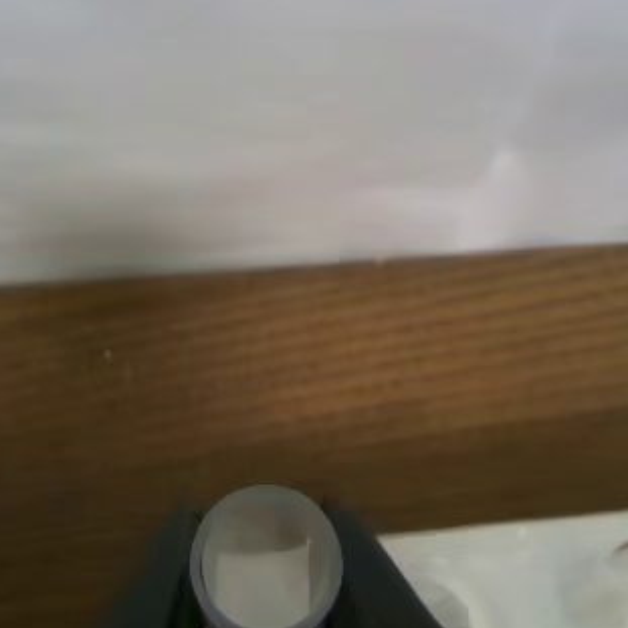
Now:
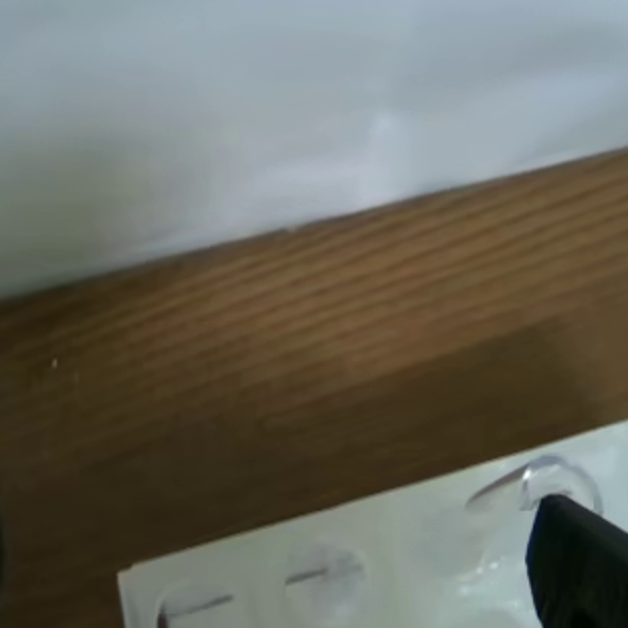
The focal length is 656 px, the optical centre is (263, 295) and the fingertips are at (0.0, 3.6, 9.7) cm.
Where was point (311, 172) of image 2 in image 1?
[412, 201]
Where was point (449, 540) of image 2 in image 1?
[584, 596]
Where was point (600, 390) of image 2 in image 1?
out of view
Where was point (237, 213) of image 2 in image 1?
[324, 234]
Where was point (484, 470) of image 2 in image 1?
out of view
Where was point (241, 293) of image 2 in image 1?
[318, 317]
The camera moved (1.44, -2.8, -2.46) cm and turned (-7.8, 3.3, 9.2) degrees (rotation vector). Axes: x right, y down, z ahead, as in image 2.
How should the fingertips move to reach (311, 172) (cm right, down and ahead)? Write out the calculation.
In image 1: (412, 201)
Lens distortion: small
Corrected for the turn = (412, 201) rotated by (7.8, -3.3, -9.2) degrees = (352, 89)
Shift in y = 89 - 172 = -83 px
Pixels from centre = 89 - 295 = -206 px
Depth = (focal length * move down - pixels from centre * move ahead) / shift = (656 * (-2.8) - (-206) * (-2.46)) / (-83) = (-1836.8 - 506.76) / (-83) = -2343.56 / (-83) = 28.2 cm
Right of the camera = (x - centre x) * depth / focal length = (311 - 263) * 28.2 / 656 = 2.1 cm
Down from the camera = (y - centre y) * depth / focal length = (172 - 295) * 28.2 / 656 = -5.3 cm
From the fingertips = (right, down, depth) - fingertips = (2.1, -5.3, 28.2) - (0.0, 3.6, 9.7) = (2.1, -8.9, 18.5) cm
Is that point where the fingertips would close? no
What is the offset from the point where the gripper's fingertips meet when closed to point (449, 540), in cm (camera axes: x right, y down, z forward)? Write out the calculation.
In image 1: (584, 596)
Lens distortion: small
Corrected for the turn = (584, 596) rotated by (7.8, -3.3, -9.2) degrees = (559, 440)
Shift in x = 559 - 449 = 110 px
Pixels from centre = 559 - 263 = 296 px
Depth = (focal length * move right - pixels from centre * move ahead) / shift = (656 * 1.44 - 296 * (-2.46)) / 110 = (944.64 - (-728.16)) / 110 = 1672.8 / 110 = 15.2 cm
Right of the camera = (x - centre x) * depth / focal length = (449 - 263) * 15.2 / 656 = 4.3 cm
Down from the camera = (y - centre y) * depth / focal length = (540 - 295) * 15.2 / 656 = 5.7 cm
From the fingertips = (right, down, depth) - fingertips = (4.3, 5.7, 15.2) - (0.0, 3.6, 9.7) = (4.3, 2.1, 5.5) cm
Is that point where the fingertips would close? no
